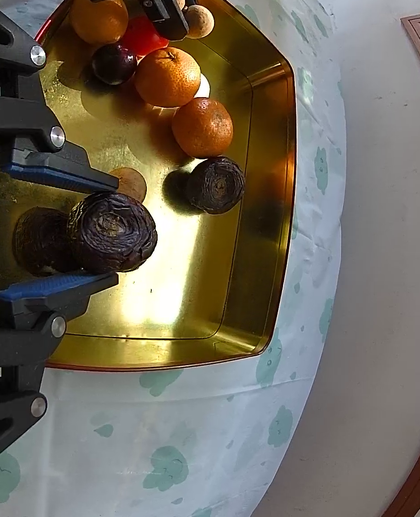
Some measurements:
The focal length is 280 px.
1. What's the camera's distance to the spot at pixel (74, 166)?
0.079 meters.
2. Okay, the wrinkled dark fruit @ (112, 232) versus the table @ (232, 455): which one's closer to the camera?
The wrinkled dark fruit.
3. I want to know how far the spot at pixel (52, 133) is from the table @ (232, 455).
0.324 meters.
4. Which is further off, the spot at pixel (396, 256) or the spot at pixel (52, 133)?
The spot at pixel (396, 256).
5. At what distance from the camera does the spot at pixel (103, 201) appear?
0.103 meters.
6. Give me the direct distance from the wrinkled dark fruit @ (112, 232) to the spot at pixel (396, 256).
0.492 meters.
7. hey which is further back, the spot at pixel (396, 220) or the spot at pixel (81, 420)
The spot at pixel (396, 220).
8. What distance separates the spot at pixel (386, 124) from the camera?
0.473 meters.
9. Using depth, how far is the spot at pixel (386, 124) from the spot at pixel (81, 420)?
0.703 meters.
